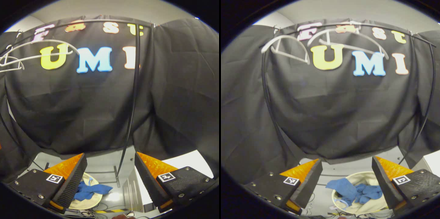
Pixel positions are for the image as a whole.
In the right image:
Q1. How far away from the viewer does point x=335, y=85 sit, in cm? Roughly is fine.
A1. 88 centimeters

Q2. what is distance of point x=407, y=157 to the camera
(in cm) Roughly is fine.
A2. 87 centimeters

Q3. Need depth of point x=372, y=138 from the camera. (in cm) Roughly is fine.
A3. 99 centimeters

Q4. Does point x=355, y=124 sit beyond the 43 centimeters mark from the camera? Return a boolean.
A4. True

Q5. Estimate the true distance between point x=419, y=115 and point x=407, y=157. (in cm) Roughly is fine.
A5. 70 centimeters

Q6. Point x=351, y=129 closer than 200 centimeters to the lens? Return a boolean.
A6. True

